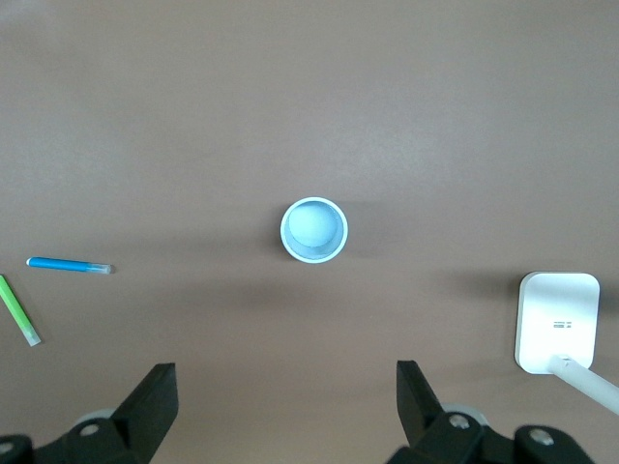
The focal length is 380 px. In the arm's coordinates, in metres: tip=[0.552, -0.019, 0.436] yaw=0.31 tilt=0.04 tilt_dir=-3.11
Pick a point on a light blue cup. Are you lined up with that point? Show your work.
Light blue cup: pixel (314, 226)
Going straight down, the gripper lands at: (313, 242)
Error right in the picture ~ 0.003 m
Error up in the picture ~ 0.025 m
Picture right, in the arm's axes = (cos(yaw), sin(yaw)) = (cos(0.31), sin(0.31)) = (0.952, 0.305)
Picture up, in the arm's axes = (-sin(yaw), cos(yaw)) = (-0.305, 0.952)
Move = error right * picture right + error up * picture up = 0.003 * (0.952, 0.305) + 0.025 * (-0.305, 0.952) = (-0.005, 0.025) m
Target = tip + move = (0.552, -0.019) + (-0.005, 0.025) = (0.547, 0.006) m
Length of the move = sqrt((-0.005)**2 + 0.025**2) = 0.025 m
Lined up (within 0.02 m)? 0.025 >= 0.02, so no
